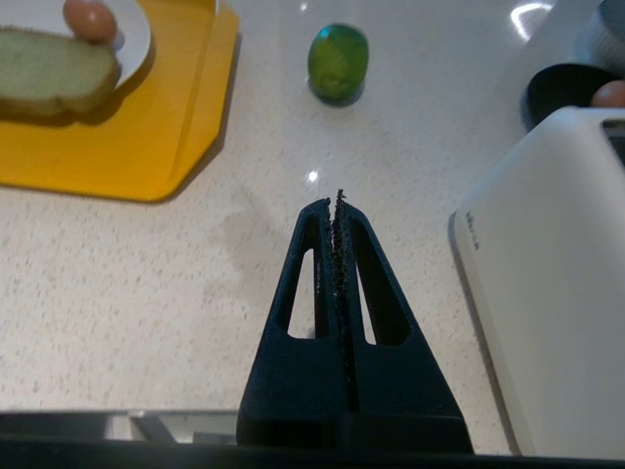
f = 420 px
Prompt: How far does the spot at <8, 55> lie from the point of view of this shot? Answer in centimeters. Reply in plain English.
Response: The camera is separated from the spot at <8, 55> by 35.9 centimeters.

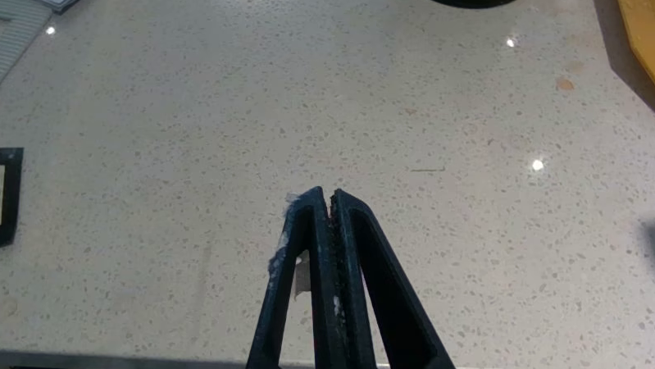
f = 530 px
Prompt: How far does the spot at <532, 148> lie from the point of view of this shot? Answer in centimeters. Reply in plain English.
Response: The camera is separated from the spot at <532, 148> by 42.8 centimeters.

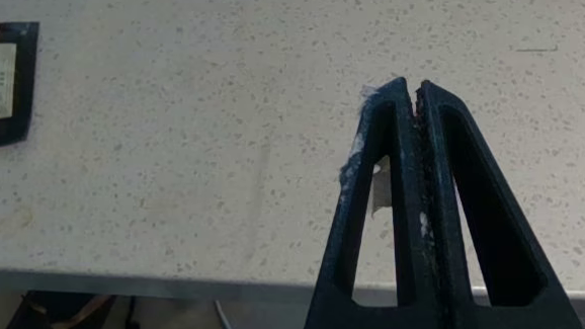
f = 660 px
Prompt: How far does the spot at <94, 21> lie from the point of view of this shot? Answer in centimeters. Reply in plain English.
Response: The camera is separated from the spot at <94, 21> by 43.0 centimeters.

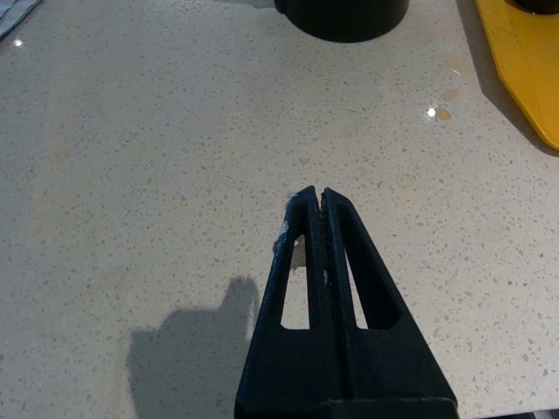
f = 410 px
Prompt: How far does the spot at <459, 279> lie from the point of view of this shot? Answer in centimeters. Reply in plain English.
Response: The camera is separated from the spot at <459, 279> by 30.5 centimeters.

